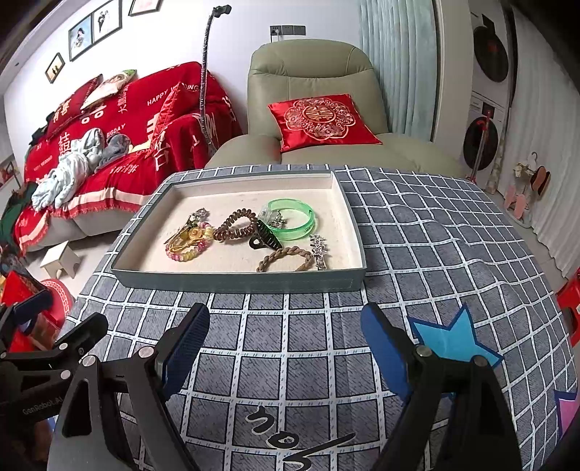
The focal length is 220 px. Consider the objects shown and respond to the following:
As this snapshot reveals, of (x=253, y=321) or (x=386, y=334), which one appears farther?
(x=253, y=321)

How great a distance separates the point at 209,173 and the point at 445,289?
0.47m

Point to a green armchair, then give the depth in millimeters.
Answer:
(311, 108), 836 millimeters

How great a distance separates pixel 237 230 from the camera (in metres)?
0.27

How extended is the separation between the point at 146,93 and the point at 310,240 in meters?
1.61

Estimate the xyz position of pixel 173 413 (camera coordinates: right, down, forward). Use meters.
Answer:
(-0.093, 0.139, 0.131)

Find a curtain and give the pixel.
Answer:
(394, 65)

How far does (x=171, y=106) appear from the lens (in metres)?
0.78

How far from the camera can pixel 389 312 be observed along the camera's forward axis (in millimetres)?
193

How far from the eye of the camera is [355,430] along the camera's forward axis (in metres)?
0.12

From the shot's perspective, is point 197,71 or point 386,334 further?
point 197,71

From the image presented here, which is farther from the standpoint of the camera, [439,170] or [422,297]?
[439,170]

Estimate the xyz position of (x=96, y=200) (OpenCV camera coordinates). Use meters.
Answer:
(-0.968, -0.245, 0.830)

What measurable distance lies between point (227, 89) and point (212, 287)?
1.60 metres

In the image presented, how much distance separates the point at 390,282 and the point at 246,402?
0.599 feet

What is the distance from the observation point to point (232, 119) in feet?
4.12

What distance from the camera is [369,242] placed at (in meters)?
0.27

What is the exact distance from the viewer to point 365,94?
0.96 metres

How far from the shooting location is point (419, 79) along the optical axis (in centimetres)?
70.2
